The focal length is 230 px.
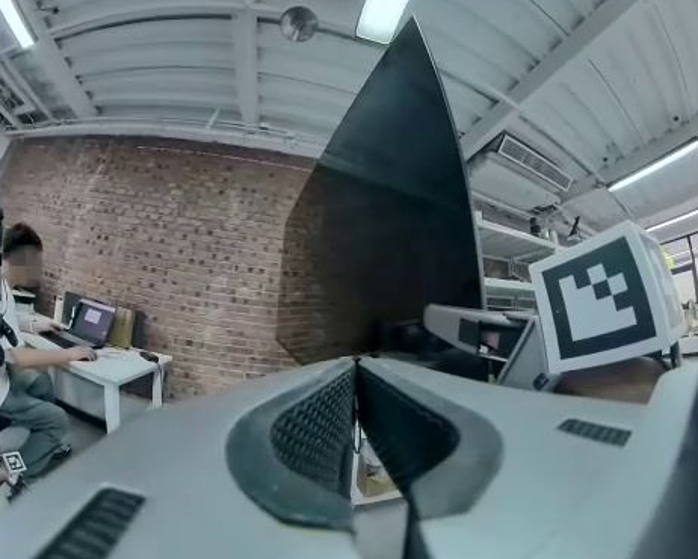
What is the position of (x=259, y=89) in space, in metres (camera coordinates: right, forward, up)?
(-0.788, 1.480, 1.604)

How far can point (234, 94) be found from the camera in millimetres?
1509

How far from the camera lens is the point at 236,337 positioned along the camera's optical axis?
5.146ft

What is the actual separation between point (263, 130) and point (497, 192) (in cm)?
256.0

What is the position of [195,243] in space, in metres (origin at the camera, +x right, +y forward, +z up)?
(-1.187, 1.555, 0.248)

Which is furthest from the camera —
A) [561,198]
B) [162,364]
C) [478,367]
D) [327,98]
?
[561,198]

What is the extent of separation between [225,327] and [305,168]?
1.484 meters

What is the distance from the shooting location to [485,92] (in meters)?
1.315

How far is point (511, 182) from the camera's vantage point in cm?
196.4

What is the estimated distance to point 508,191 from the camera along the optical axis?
2139 millimetres

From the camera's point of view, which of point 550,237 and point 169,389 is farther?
point 550,237

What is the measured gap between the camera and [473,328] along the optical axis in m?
0.165

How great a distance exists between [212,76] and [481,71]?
2.187 metres

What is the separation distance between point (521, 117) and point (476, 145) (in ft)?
1.745

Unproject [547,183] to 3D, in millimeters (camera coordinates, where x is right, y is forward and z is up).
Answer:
(2293, 1963, 1032)

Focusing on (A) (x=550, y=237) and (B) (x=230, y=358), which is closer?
(B) (x=230, y=358)

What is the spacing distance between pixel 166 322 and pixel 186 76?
2057 mm

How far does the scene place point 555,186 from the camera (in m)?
1.968

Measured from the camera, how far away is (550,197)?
6.840 ft

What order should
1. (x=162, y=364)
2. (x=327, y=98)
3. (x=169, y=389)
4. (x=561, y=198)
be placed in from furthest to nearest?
1. (x=561, y=198)
2. (x=327, y=98)
3. (x=169, y=389)
4. (x=162, y=364)

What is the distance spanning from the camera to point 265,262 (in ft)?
5.541

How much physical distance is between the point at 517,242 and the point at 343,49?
82.53 inches

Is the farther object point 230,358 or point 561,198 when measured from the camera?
point 561,198
